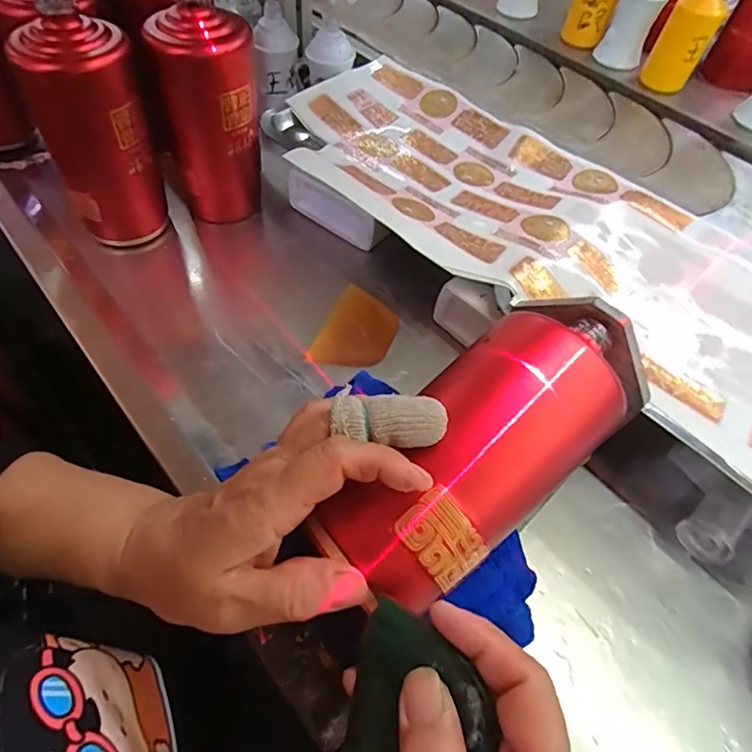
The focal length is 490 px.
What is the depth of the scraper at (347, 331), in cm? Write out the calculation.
Edges: (365, 291), (320, 364)
Real span ≈ 7.2 cm
Span in pixels = sqrt((365 - 320)^2 + (364 - 291)^2) = 86 px
Distance from the camera = focal length * real span / span in pixels = 490 * 7.2 / 86 = 41.0 cm
